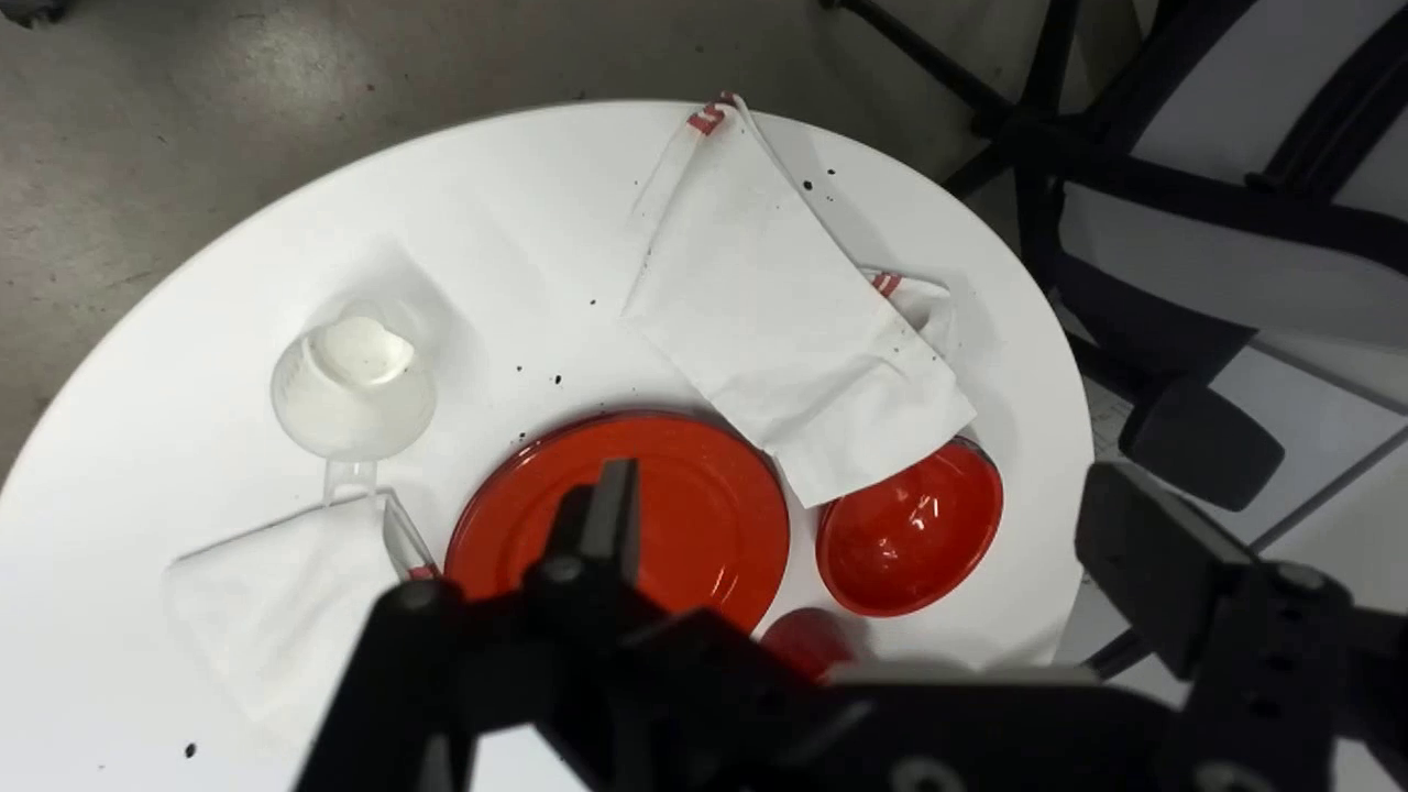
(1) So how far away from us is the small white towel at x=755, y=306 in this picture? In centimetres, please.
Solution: 53.8
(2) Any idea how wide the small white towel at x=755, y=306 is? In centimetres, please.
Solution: 13.4
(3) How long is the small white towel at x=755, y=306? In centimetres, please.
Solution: 25.8
